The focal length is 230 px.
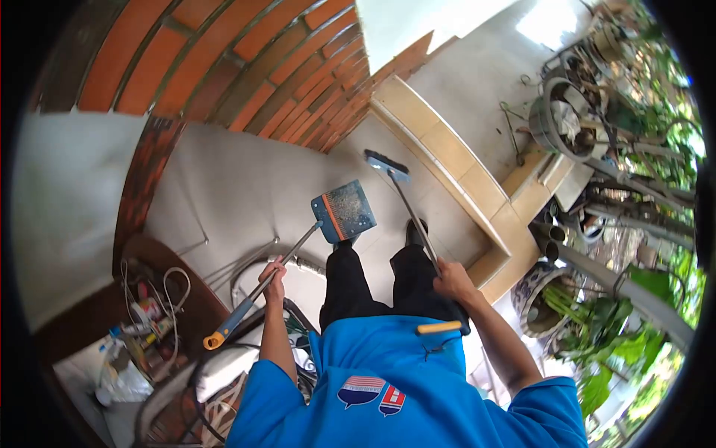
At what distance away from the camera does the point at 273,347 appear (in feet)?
1.351

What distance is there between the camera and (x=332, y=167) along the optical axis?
118.4cm

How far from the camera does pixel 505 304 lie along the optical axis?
51.45 inches

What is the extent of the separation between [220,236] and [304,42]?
1346 mm

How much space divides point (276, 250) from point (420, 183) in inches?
33.65

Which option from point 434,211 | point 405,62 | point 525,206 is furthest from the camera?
point 434,211

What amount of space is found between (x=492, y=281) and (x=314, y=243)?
0.969 meters

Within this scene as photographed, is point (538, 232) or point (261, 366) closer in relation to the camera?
point (261, 366)

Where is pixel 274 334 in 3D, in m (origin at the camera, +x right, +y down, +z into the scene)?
(-0.200, 0.270, 0.446)

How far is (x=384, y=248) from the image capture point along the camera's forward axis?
1252 millimetres

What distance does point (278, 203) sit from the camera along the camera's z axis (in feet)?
4.024

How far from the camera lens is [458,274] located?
44.4 centimetres

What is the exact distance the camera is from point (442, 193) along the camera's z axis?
1143 mm

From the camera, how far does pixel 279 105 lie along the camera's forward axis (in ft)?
1.533

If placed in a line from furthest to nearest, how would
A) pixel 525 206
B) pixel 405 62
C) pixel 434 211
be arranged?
pixel 434 211
pixel 525 206
pixel 405 62

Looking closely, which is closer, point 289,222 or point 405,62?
point 405,62

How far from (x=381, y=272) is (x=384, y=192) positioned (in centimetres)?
45.7

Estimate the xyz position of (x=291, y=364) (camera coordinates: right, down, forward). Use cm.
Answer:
(-15.0, 31.5, 39.8)

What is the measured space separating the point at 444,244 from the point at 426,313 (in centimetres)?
68.5

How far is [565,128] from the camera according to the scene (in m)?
0.564

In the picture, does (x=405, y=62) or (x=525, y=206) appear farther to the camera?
(x=525, y=206)

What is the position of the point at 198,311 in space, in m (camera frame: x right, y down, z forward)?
(-0.580, 0.337, 0.607)

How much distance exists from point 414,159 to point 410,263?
54.3cm
